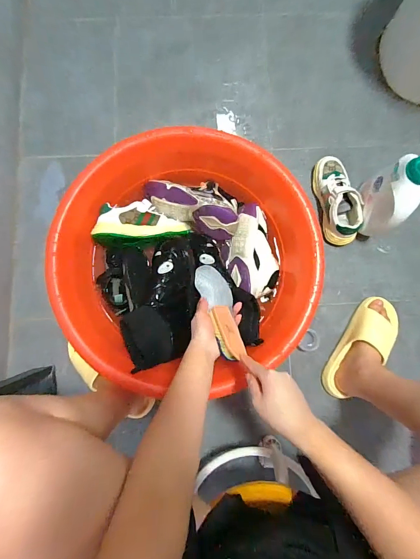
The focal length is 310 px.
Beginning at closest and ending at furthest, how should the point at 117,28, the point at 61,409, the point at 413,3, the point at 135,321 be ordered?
the point at 61,409 < the point at 135,321 < the point at 413,3 < the point at 117,28

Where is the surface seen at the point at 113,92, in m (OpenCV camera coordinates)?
(-0.251, -0.490, 0.775)

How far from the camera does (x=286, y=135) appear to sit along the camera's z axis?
801 mm

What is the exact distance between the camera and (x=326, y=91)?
82.8cm

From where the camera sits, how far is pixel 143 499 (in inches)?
13.44

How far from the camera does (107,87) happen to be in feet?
2.528

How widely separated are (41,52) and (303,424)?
98.7cm

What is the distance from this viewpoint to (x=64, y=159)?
772mm

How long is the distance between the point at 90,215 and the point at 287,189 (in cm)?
40.0

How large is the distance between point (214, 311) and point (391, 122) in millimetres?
704

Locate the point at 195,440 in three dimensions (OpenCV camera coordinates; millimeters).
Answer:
(-19, 209, 426)

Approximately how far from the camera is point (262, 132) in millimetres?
790

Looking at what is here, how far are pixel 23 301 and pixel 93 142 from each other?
43.4 cm

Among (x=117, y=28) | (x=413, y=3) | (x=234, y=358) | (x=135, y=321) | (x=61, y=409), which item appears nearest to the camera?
(x=61, y=409)

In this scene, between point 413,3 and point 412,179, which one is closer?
point 412,179

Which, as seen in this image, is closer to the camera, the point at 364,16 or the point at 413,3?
the point at 413,3

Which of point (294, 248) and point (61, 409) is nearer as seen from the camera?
point (61, 409)

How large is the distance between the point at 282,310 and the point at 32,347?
0.583 m

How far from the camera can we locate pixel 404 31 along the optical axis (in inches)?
27.96

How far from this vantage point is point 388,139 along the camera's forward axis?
0.799 meters

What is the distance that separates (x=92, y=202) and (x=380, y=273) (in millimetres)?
688

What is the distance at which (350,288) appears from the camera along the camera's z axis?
0.774 m

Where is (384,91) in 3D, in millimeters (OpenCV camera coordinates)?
(469, -509, 810)
